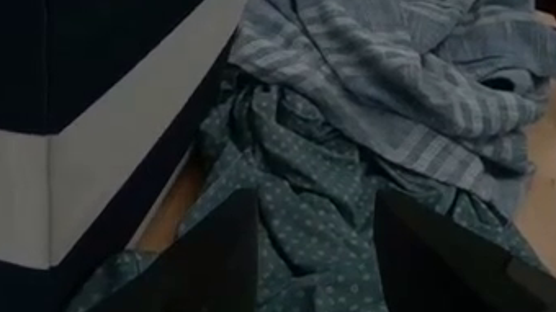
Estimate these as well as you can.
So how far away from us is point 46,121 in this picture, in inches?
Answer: 5.1 in
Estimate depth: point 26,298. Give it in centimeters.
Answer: 19.2 cm
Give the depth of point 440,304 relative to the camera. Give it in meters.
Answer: 0.078 m
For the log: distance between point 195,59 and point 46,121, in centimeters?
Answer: 12.8 cm
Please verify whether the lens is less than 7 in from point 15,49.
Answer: yep
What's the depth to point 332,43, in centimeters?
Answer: 39.9 cm
